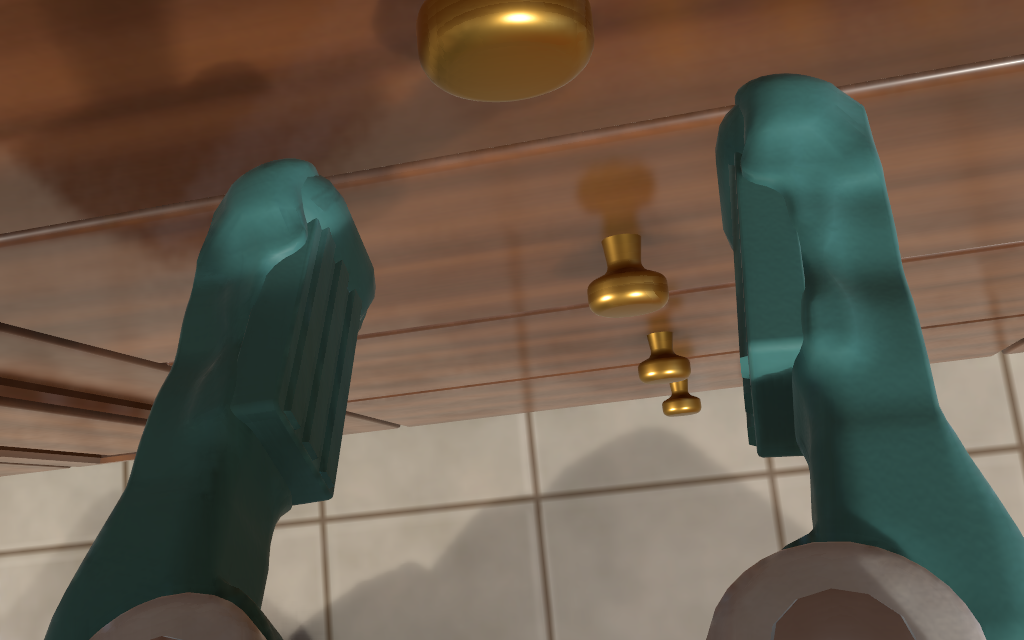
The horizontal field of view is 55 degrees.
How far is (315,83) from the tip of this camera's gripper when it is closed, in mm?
87

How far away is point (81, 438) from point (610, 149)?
50.5 centimetres

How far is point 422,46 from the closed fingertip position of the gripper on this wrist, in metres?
0.033

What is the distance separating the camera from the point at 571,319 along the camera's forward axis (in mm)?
436

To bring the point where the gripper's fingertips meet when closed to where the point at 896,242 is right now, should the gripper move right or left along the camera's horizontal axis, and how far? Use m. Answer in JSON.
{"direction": "right", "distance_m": 0.034}

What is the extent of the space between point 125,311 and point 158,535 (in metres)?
0.284

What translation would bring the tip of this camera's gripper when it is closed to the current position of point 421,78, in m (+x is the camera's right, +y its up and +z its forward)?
(-0.021, 0.033, 0.072)

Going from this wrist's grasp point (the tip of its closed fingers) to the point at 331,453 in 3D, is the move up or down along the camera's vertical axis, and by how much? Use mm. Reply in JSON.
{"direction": "down", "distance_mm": 29}

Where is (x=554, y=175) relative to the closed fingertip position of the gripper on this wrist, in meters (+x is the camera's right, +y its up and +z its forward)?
(0.008, 0.023, 0.133)

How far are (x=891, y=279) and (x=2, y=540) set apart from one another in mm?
1038

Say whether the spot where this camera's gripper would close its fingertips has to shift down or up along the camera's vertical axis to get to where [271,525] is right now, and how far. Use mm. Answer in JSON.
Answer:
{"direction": "down", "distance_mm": 36}

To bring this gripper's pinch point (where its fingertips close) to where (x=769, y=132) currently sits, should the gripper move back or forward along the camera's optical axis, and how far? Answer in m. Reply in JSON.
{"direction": "back", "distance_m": 0.020}

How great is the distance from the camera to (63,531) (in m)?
0.941

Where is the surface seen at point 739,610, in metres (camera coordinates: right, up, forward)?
(0.016, -0.020, 0.067)

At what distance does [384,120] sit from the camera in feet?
0.695

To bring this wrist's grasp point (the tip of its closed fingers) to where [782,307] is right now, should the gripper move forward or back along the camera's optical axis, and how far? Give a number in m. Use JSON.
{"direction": "back", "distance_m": 0.034}

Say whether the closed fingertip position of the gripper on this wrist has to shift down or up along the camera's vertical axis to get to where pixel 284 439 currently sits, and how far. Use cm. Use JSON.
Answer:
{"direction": "down", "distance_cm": 2.7}

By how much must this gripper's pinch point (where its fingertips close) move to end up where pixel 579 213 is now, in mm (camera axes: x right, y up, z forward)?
(17, 16, 166)

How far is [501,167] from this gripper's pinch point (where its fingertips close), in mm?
126

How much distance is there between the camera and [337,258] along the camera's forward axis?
0.119m
